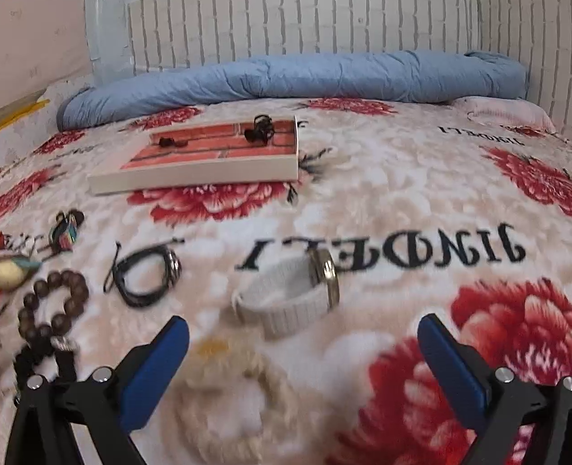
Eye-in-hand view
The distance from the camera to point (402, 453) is 9.6 cm.
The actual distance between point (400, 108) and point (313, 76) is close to 31.0 cm.
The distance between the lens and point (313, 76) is 82.8 cm.
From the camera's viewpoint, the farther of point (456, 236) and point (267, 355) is point (456, 236).
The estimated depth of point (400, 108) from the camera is 72.9 cm.
